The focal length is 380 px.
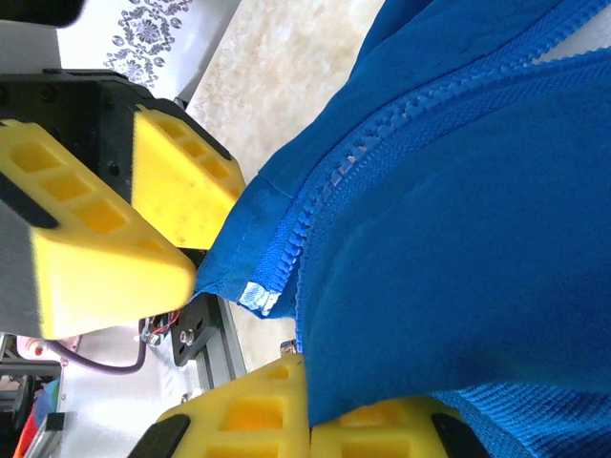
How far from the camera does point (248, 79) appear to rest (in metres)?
0.373

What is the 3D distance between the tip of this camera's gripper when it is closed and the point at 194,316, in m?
0.245

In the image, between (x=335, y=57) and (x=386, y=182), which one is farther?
(x=335, y=57)

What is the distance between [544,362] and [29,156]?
0.127 m

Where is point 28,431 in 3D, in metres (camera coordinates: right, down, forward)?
(-0.786, 0.563, 1.054)

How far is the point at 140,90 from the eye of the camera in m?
0.152

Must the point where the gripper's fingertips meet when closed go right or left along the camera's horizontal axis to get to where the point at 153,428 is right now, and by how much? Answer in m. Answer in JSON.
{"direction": "left", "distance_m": 0.026}

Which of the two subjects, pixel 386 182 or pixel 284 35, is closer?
pixel 386 182

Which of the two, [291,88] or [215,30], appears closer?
[291,88]

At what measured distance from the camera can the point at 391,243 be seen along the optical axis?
0.257 feet

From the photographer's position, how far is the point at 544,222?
7.3 cm

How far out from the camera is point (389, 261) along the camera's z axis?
0.076 m

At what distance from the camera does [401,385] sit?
6.4 cm

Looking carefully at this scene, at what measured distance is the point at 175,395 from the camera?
0.328m

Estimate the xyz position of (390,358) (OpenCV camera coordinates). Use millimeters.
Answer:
(15, 22, 65)

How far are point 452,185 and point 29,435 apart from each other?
1379mm

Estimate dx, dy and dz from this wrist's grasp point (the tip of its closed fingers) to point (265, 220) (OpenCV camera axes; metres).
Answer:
(-0.013, -0.039, 0.020)

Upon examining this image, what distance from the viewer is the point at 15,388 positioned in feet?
8.116

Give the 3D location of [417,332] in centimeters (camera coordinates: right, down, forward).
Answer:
(2.0, 1.8, 6.6)

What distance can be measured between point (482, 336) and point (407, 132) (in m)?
0.056

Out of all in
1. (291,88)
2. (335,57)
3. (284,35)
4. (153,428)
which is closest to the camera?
(153,428)

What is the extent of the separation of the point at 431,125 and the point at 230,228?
6.6cm

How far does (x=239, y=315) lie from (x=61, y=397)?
0.599m

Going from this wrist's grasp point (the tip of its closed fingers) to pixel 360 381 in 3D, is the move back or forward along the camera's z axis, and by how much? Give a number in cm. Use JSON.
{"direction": "back", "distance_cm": 2.7}

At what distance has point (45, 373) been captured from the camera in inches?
104.96

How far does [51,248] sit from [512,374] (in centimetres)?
9.7

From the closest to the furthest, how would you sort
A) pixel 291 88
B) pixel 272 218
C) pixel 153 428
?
pixel 153 428
pixel 272 218
pixel 291 88
